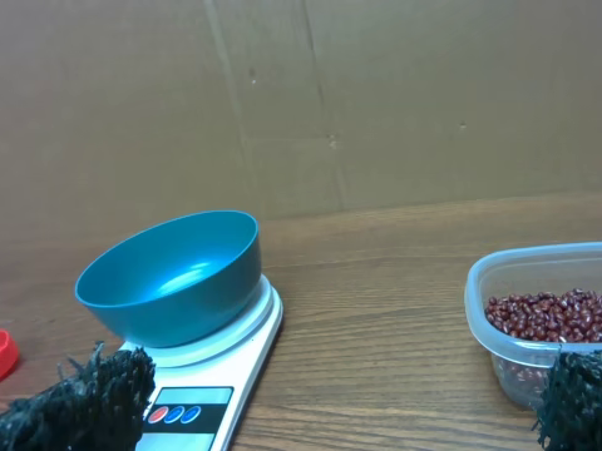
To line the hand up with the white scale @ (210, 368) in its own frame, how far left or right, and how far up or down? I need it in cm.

left: 12.2 cm, then down: 18.4 cm

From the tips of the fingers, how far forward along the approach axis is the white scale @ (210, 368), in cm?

about 18.9 cm

